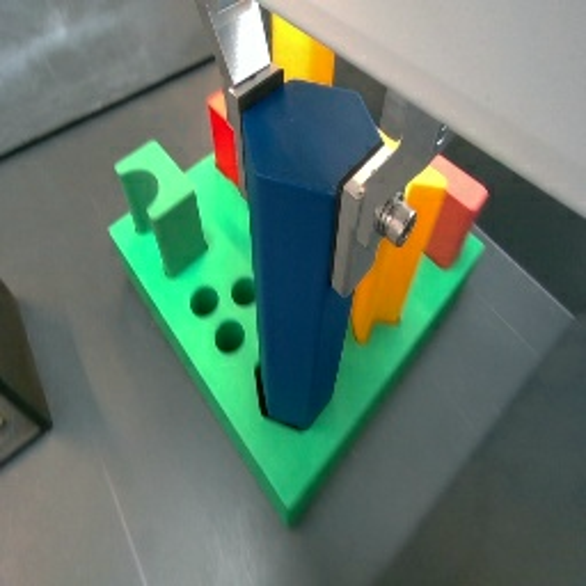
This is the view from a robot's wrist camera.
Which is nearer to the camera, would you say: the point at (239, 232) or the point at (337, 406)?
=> point at (337, 406)
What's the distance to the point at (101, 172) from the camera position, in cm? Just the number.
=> 41.2
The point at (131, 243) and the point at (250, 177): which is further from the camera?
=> point at (131, 243)
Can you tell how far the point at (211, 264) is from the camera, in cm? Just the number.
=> 28.9
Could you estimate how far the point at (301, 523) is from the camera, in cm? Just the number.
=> 25.1
